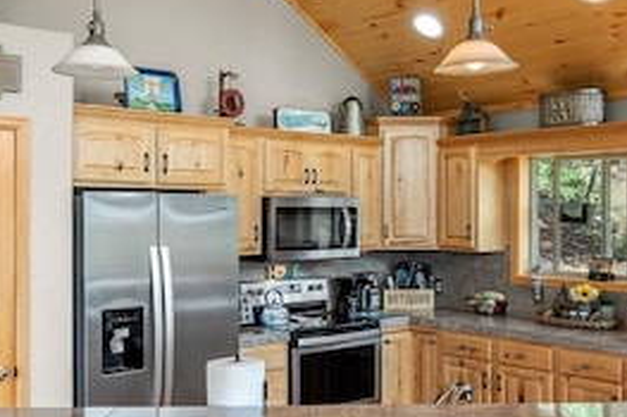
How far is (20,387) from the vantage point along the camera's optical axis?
166 inches

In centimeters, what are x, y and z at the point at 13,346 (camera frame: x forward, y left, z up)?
(423, 137, -64)

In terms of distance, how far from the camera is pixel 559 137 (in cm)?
565

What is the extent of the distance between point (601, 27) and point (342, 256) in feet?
6.90

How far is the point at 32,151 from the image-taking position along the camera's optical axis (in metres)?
4.30

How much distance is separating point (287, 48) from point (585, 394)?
119 inches

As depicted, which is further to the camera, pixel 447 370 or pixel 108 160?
pixel 447 370

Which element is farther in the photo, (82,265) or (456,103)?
(456,103)

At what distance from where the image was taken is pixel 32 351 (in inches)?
167

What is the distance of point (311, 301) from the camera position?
6.26 metres

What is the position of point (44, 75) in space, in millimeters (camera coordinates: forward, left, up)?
(4348, 1217, 591)

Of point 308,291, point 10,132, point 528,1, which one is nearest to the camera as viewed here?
point 10,132

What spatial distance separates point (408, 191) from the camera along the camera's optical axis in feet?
20.9

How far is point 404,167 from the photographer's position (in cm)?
640

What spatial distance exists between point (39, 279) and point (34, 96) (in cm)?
83

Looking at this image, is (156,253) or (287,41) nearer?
(156,253)

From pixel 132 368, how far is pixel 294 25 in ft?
9.40

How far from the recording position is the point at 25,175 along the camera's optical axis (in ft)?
14.0

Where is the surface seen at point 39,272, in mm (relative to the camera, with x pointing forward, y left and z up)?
(4288, 1257, -304)

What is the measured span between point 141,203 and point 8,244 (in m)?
0.69

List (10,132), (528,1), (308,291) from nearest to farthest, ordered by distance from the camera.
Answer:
(10,132), (528,1), (308,291)

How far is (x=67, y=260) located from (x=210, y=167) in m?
1.18

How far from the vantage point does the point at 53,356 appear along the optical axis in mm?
4303
